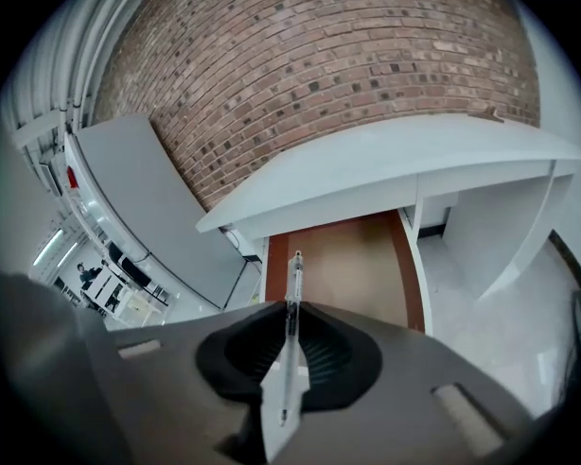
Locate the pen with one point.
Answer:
[293,294]

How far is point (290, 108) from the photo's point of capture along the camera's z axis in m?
0.54

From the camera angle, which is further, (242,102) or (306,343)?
(242,102)

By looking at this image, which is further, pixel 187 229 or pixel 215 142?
pixel 187 229

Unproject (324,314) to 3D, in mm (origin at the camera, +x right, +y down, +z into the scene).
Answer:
(23, 57, 90)

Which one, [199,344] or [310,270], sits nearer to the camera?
[199,344]

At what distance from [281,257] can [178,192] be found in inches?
37.07

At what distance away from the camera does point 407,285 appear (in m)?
0.22

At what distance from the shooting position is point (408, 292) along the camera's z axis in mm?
217

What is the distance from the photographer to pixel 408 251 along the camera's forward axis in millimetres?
214

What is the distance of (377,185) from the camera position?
0.485 feet

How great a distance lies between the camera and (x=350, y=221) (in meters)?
0.36

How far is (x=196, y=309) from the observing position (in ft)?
3.58

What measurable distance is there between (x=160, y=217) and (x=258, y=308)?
0.98 metres

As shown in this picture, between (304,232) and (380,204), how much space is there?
10.16 inches

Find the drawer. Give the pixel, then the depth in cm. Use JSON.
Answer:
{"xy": [354, 266], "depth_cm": 30.8}

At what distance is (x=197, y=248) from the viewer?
0.90 metres

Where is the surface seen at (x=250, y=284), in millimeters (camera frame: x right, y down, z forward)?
(-334, 429, 1124)

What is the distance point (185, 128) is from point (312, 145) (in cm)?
84.0
